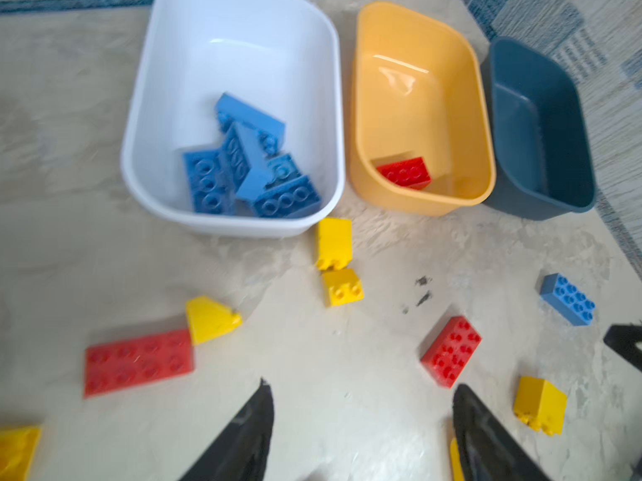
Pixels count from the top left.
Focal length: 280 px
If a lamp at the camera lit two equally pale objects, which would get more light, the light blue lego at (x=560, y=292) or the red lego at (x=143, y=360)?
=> the red lego
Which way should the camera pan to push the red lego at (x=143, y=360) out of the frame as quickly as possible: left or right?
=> right
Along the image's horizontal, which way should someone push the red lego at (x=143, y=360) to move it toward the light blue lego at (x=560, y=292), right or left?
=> right
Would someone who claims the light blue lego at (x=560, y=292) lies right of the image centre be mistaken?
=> no
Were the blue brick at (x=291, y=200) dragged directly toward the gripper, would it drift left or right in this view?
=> right
